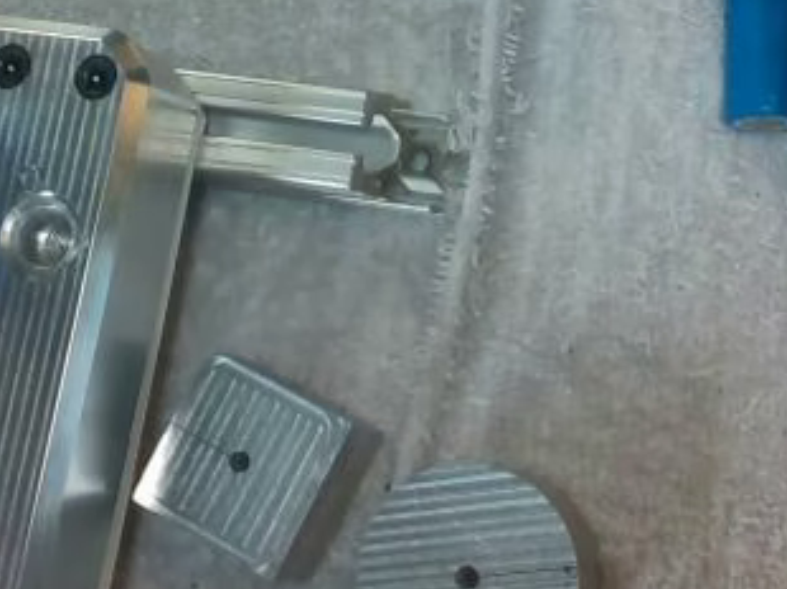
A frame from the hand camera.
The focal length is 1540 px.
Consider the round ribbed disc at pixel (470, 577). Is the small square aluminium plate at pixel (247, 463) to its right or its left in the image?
left

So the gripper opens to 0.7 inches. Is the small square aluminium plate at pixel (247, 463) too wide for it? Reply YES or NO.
YES

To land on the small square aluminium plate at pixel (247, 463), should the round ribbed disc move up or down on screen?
up

